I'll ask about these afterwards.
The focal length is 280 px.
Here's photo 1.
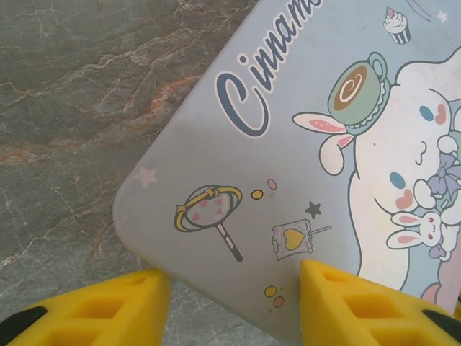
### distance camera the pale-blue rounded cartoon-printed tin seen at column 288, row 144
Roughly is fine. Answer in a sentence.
In this image, the depth of the pale-blue rounded cartoon-printed tin seen at column 288, row 144 is roughly 9 cm.

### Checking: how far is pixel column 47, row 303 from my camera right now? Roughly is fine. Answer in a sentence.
Pixel column 47, row 303 has a depth from the camera of 7 cm.

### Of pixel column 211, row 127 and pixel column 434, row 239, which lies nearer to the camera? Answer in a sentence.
Of pixel column 211, row 127 and pixel column 434, row 239, nearest the camera position is pixel column 211, row 127.

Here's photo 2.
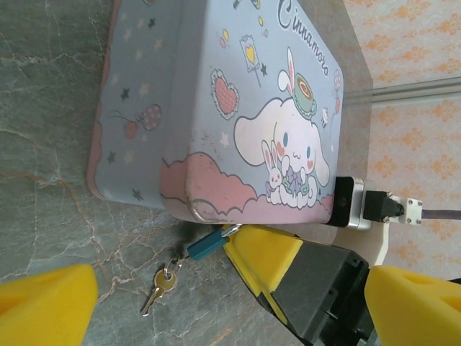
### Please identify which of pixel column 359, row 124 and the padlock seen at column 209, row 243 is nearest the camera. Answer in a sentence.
When pixel column 359, row 124 and the padlock seen at column 209, row 243 are compared by distance to the camera, the closer is the padlock seen at column 209, row 243.

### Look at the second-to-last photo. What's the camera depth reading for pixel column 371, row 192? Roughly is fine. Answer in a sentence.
Looking through the camera, pixel column 371, row 192 is about 10 cm away.

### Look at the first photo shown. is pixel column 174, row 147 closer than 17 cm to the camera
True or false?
true

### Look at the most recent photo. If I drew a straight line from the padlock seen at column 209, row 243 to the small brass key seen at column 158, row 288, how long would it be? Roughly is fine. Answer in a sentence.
A string stretched from the padlock seen at column 209, row 243 to the small brass key seen at column 158, row 288 would measure 4 cm.

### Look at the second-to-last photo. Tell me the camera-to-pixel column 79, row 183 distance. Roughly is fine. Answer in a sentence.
Pixel column 79, row 183 appears at a camera distance of 14 cm.

